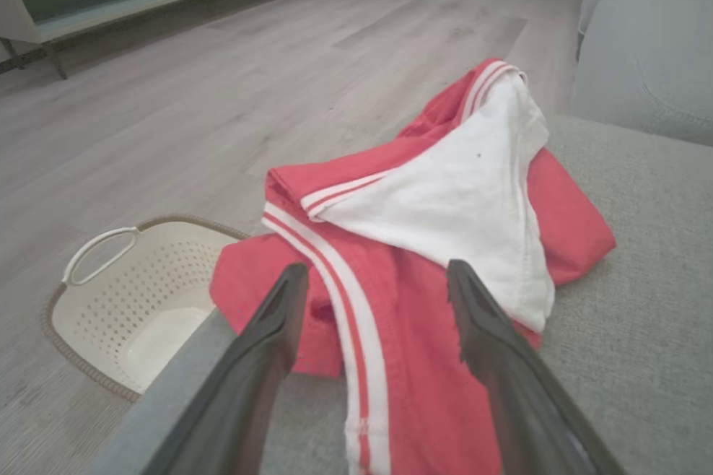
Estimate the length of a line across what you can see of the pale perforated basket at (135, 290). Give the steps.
True size ≈ 24.2 cm
Opposite edges: (77, 366), (193, 217)
Size in pixels = √((193 − 77)² + (366 − 217)²) = 189 px
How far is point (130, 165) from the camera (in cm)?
89.9
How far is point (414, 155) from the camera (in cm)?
21.1
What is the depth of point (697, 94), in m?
0.43
